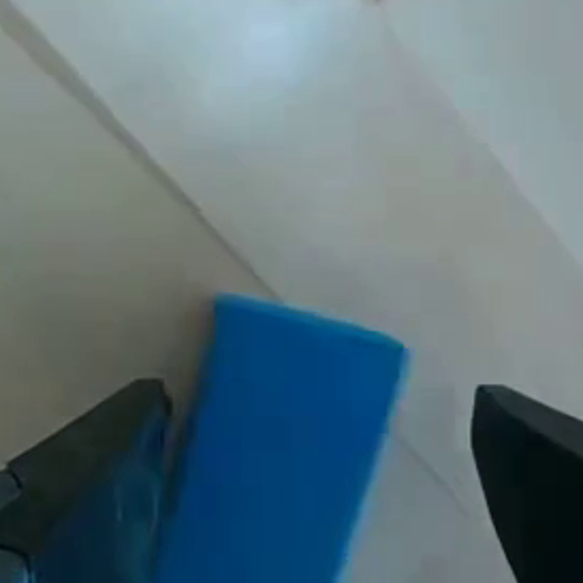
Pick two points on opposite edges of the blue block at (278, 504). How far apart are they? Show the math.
Actual span ≈ 2.8 cm
Endpoints: (183, 482), (356, 522)
Span in pixels = sqrt((356 - 183)^2 + (522 - 482)^2) = 178 px
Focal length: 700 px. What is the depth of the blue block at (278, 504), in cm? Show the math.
Distance = focal length * actual span / span in pixels = 700 * 2.8 / 178 = 11.0 cm
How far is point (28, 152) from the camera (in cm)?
11.0
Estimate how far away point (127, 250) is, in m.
0.114
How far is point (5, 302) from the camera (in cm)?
11.3
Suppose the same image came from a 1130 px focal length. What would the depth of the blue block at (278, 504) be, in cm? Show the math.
Distance = focal length * actual span / span in pixels = 1130 * 2.8 / 178 = 17.8 cm
